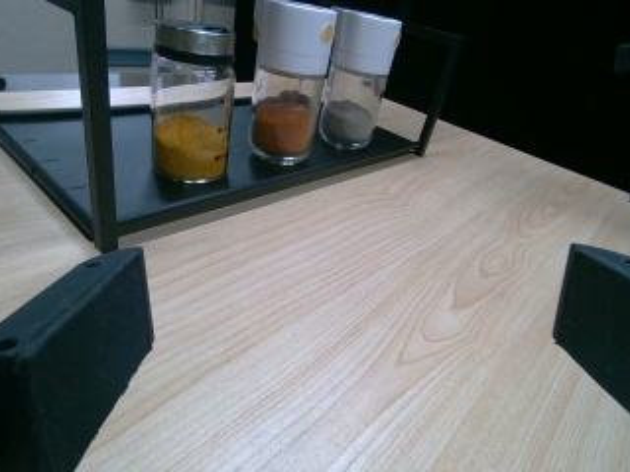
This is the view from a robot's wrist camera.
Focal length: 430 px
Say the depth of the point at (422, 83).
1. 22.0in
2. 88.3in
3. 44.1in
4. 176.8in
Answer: 3.
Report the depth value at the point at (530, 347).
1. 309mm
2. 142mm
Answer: 1.
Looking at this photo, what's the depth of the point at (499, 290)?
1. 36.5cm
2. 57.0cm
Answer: 1.
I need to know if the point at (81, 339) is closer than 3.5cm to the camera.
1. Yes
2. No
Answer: 2.
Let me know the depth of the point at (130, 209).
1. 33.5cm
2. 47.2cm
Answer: 1.
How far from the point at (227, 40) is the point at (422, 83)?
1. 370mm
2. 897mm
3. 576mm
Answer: 2.
